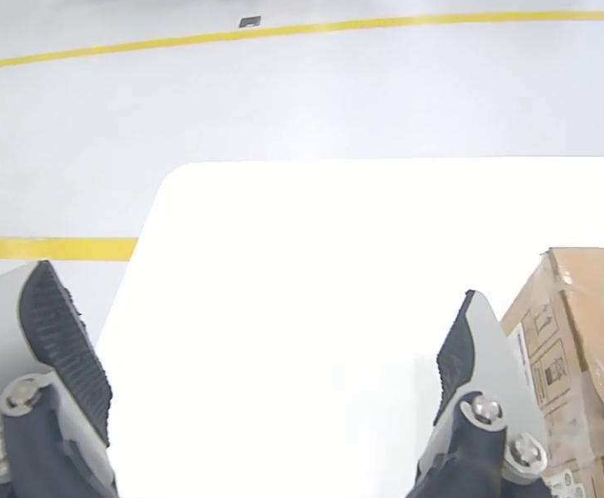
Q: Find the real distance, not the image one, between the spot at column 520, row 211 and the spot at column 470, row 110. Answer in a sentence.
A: A straight line from the spot at column 520, row 211 to the spot at column 470, row 110 would be 1.240m long.
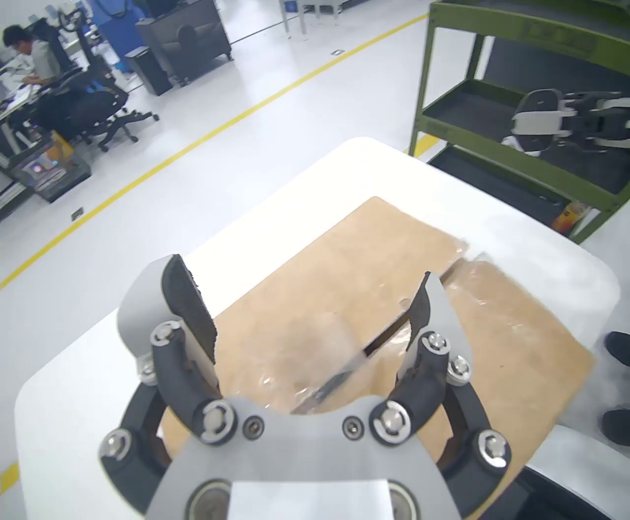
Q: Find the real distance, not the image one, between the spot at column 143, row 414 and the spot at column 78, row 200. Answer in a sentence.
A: A straight line from the spot at column 143, row 414 to the spot at column 78, row 200 would be 2.631m long.
